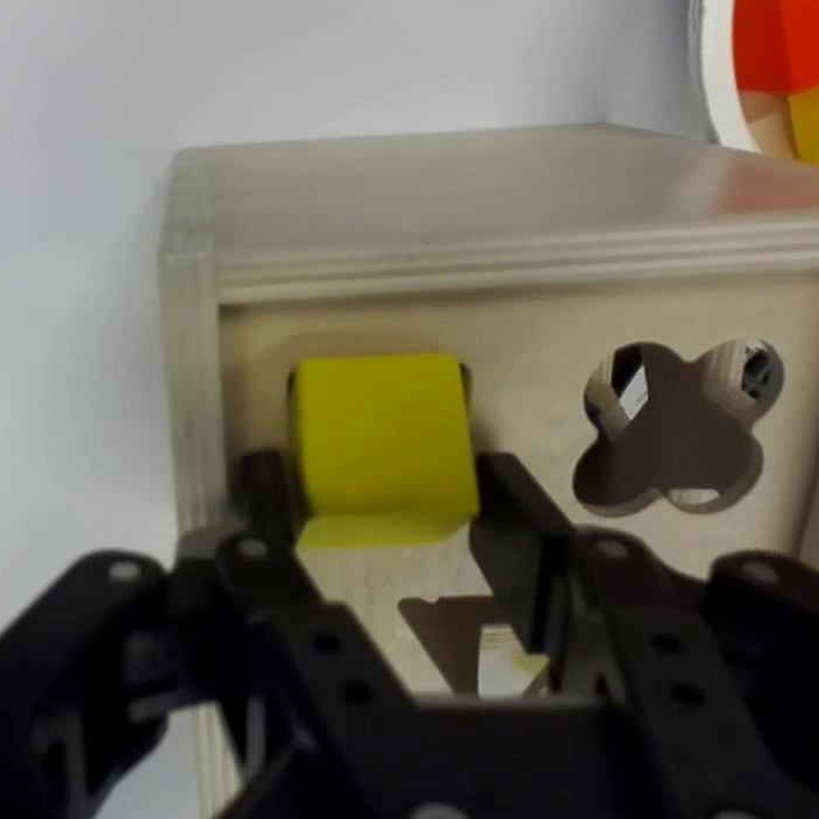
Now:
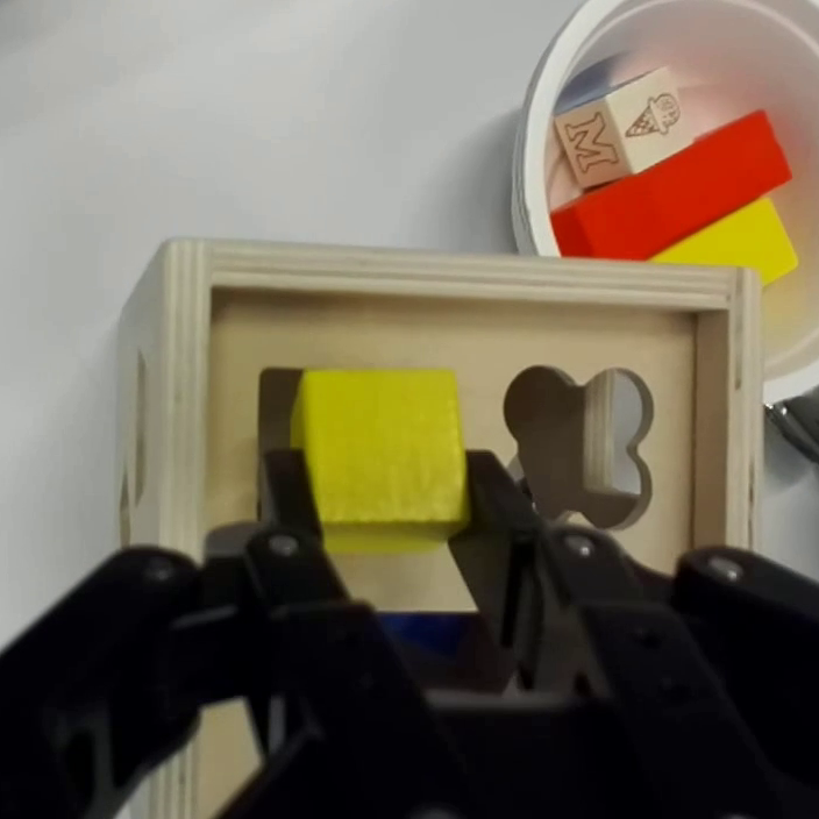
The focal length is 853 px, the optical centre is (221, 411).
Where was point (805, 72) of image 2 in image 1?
out of view
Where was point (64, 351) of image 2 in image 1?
[117, 193]
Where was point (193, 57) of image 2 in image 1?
out of view
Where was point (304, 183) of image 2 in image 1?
out of view
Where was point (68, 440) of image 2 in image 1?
[130, 288]
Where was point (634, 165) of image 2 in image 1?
out of view
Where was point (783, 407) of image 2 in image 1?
out of view
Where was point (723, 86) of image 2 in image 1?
out of view
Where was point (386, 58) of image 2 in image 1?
out of view
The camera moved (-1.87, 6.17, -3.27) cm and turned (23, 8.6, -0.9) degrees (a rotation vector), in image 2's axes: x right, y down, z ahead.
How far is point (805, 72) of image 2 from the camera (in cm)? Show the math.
Same point in image 1: out of view, so can't triangulate
Depth ~ 30.2 cm
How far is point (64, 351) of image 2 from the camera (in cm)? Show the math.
Same point in image 1: (117, 193)
Lens distortion: small
Without the rotation = (117, 193) rotated by (-23, -8.6, 0.9) degrees = (-14, 538)
Disparity in y = 538 - 351 = 187 px
Pixels from centre = 538 - 411 = 127 px
Depth = (focal length * move down - pixels from centre * move ahead) / disparity = (853 * 6.17 - 127 * (-3.27)) / 187 = (5263.01 - (-415.29)) / 187 = 5678.3 / 187 = 30.4 cm
